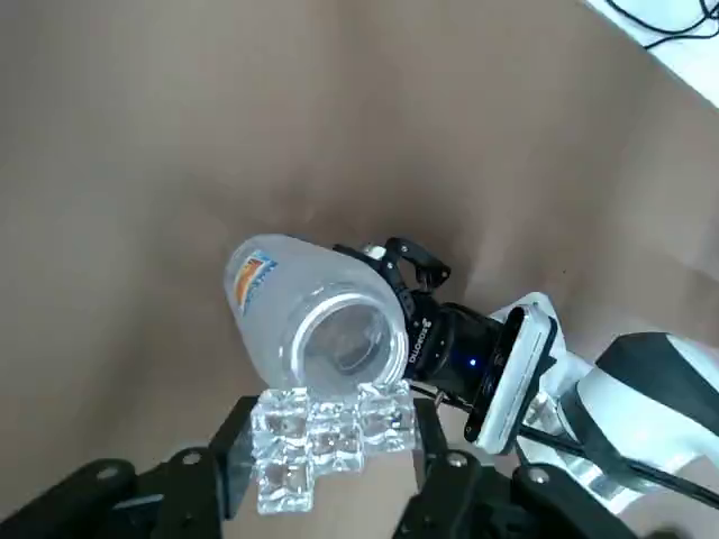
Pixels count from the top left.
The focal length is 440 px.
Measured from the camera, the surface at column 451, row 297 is 51.3 cm away.
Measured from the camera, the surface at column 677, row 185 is 63.1 cm away.
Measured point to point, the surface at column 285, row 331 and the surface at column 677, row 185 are 67.2 cm apart.
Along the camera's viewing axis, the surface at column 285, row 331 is 20.8 cm out.
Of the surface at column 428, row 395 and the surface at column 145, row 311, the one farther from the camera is the surface at column 428, row 395.
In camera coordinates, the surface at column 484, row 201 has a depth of 51.1 cm.
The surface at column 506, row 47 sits 49.2 cm from the camera.
